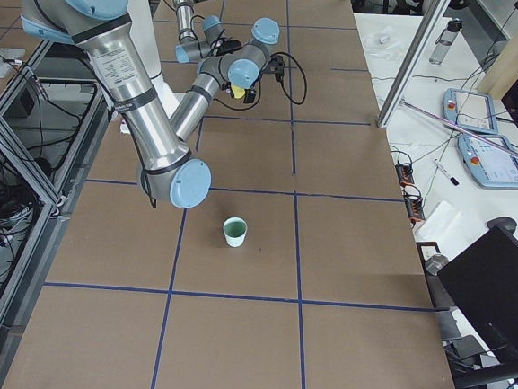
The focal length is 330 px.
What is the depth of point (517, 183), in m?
1.363
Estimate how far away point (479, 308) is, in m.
0.875
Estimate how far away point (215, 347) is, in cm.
93.3
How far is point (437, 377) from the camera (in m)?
0.889
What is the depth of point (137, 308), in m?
0.995
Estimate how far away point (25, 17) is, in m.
0.639
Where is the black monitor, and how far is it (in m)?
(481, 284), 0.839 m
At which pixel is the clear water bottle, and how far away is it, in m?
(447, 37), 1.814 m
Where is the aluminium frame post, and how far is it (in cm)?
(439, 4), 101.7 cm
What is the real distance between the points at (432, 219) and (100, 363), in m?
1.243
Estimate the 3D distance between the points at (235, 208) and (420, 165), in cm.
87.2
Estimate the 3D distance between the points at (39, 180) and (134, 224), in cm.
113.0
